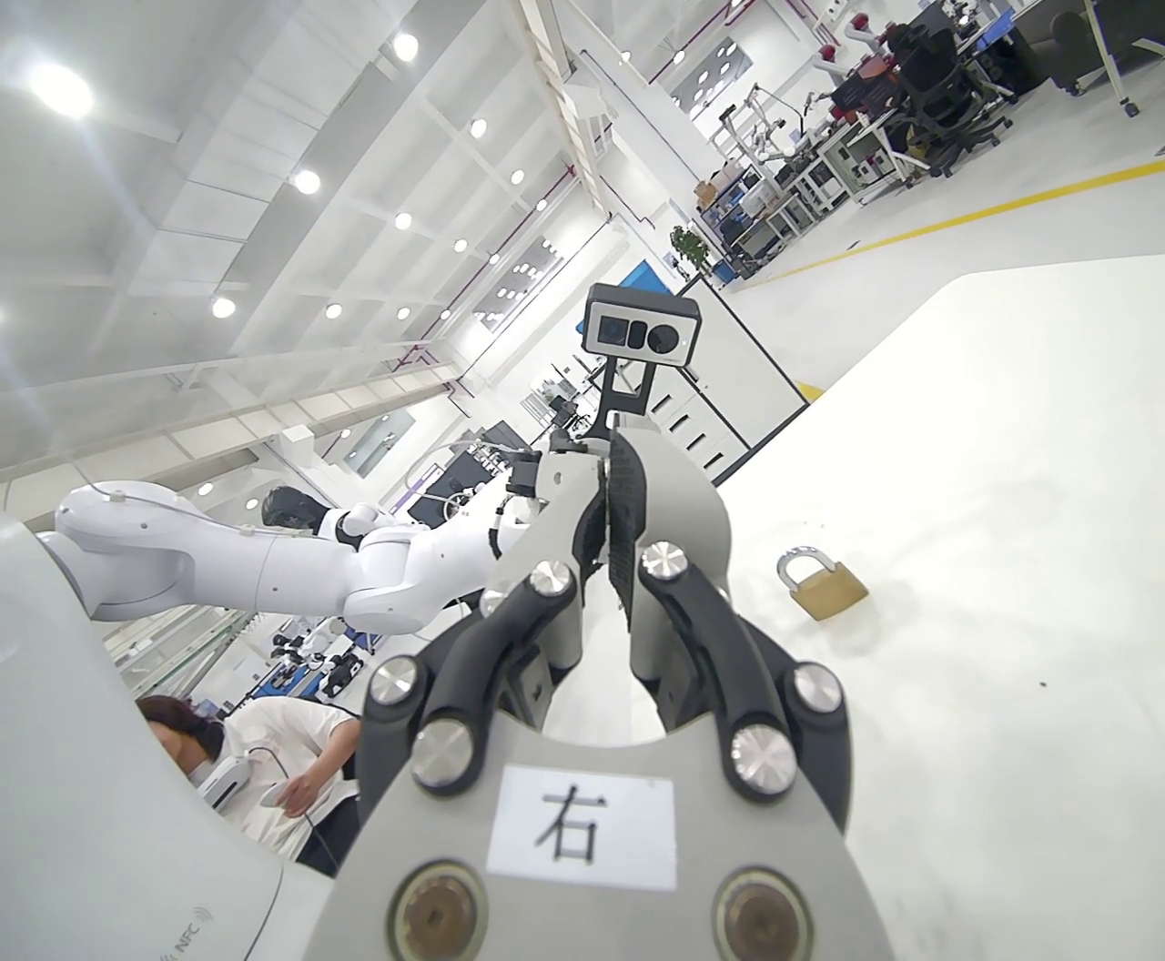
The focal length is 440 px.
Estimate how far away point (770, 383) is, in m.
2.58
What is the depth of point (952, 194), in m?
3.02
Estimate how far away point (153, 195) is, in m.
2.55
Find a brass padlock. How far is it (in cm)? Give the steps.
Location: (826, 591)
Opposite edges: (797, 603), (836, 563)
Apparent size = sqrt((836 - 797)^2 + (603 - 563)^2) = 56 px
Actual size ≈ 4.1 cm
Distance = focal length * actual size / apparent size = 440 * 4.1 / 56 = 32.2 cm
